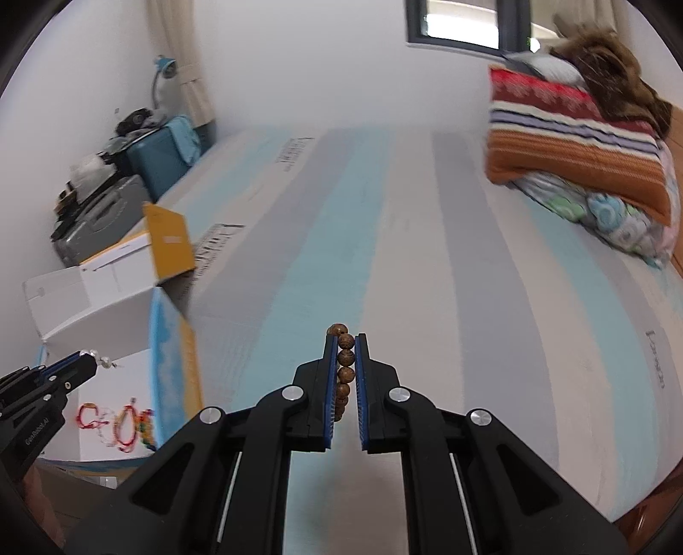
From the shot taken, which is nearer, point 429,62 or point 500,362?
point 500,362

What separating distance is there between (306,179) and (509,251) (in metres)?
0.601

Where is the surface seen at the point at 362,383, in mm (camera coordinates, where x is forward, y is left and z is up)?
(86, -5, -37)

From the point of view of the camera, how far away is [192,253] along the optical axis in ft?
1.560

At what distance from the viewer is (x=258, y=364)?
0.327 m

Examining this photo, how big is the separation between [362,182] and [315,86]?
59.0 cm

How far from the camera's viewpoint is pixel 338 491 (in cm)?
21.1

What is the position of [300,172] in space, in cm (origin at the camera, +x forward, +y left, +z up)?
(79.3, 15.0, 33.9)

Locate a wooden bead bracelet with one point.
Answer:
(345, 367)

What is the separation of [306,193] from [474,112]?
0.804m

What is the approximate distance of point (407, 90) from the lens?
854 mm

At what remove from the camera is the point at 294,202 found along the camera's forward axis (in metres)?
0.665

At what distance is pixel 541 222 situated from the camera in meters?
0.563

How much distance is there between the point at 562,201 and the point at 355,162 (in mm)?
680

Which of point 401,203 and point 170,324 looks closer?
point 170,324

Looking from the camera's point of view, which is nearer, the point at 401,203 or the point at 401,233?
the point at 401,233

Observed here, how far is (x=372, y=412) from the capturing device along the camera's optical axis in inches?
2.80

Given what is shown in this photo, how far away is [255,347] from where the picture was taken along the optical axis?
34.7 cm
